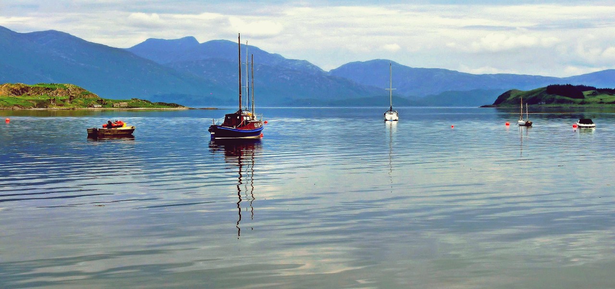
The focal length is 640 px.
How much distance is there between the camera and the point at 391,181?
140ft

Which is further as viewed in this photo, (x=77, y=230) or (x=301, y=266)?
(x=77, y=230)

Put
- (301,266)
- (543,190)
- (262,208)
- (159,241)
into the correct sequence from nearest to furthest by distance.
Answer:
(301,266)
(159,241)
(262,208)
(543,190)

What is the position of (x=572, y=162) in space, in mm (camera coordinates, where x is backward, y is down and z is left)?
(-56562, 1639, -23516)

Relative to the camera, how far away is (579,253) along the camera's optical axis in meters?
21.6

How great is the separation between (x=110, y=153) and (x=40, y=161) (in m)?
10.6

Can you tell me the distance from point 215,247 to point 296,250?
2.95 meters

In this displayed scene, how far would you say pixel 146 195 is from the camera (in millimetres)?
35844

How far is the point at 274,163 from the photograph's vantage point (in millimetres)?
57625

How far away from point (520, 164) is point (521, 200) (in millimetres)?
23046

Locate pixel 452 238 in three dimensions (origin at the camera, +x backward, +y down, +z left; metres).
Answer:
(-24.03, 3.54, -5.47)

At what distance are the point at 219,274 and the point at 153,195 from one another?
17939mm

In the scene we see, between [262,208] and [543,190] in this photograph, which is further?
[543,190]

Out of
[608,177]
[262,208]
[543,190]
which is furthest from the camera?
[608,177]

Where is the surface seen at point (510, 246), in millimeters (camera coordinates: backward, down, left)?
(-22672, 3625, -7208)

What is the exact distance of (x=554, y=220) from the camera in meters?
28.1

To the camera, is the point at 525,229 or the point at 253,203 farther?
the point at 253,203

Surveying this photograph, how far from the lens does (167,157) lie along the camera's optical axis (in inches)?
2484

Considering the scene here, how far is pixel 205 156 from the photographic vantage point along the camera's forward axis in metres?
64.5

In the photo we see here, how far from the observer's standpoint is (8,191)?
3762 cm

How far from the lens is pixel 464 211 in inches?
1193

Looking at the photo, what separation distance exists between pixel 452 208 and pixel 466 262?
11.1 metres

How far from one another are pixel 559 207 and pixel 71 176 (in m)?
32.3
